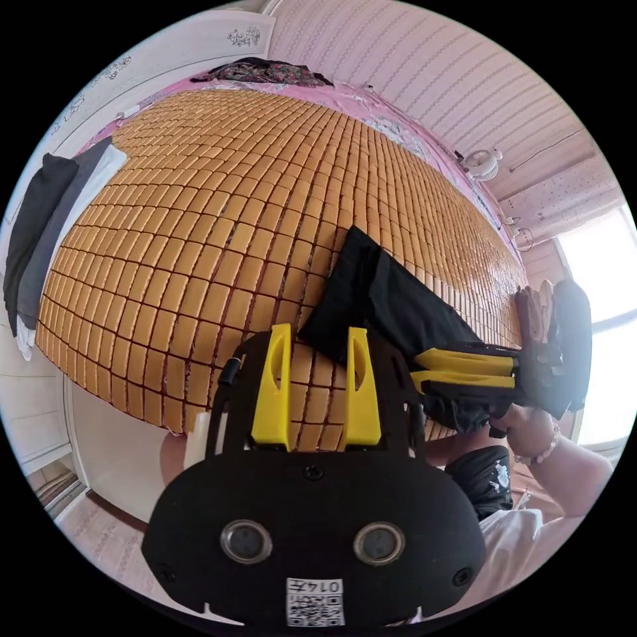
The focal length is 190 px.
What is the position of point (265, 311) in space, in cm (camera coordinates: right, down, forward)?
(-5.9, -1.4, 19.1)

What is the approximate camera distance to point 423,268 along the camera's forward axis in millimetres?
296

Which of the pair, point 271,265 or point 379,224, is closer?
point 271,265

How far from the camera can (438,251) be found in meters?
0.34

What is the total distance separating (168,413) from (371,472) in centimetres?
20.3

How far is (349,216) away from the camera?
25.5cm

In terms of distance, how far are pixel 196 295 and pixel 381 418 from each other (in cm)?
19.7

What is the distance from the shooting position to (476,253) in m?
0.44

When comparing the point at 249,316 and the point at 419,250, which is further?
the point at 419,250

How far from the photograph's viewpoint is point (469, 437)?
0.39 meters

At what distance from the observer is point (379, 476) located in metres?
0.04

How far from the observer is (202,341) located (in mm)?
164

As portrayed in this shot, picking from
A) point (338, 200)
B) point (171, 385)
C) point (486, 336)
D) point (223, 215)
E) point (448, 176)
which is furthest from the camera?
point (448, 176)

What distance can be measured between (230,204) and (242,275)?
106mm

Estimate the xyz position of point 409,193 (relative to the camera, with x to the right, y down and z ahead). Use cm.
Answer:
(21.4, -31.5, 35.4)

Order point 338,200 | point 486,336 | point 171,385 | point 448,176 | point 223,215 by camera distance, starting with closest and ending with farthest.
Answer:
point 171,385 < point 223,215 < point 338,200 < point 486,336 < point 448,176

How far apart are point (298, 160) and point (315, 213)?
0.14 meters

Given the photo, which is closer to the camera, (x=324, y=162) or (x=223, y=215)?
(x=223, y=215)

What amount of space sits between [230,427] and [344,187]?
1.180 ft

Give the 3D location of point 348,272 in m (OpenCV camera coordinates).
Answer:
(0.034, -0.066, 0.230)

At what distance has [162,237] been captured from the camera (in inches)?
6.34

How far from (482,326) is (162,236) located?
635mm

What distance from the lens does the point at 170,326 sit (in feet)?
0.51
